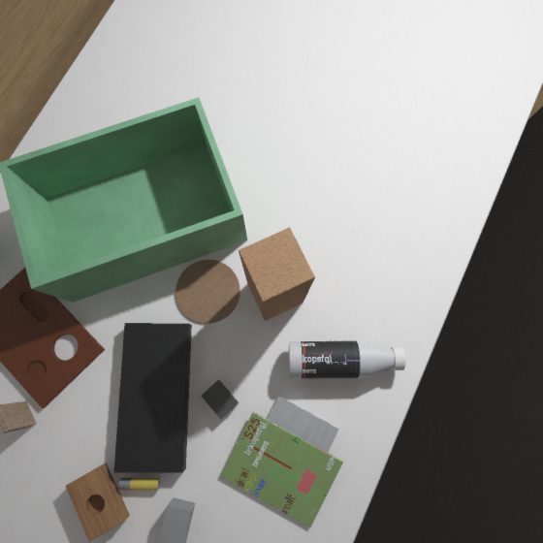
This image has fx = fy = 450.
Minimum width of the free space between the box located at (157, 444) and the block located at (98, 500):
0.012 m
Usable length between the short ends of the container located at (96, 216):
0.246 m
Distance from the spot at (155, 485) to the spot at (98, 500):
0.077 m
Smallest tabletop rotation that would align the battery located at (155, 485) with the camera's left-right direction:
1 degree
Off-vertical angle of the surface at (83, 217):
90 degrees
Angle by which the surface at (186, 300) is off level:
0 degrees
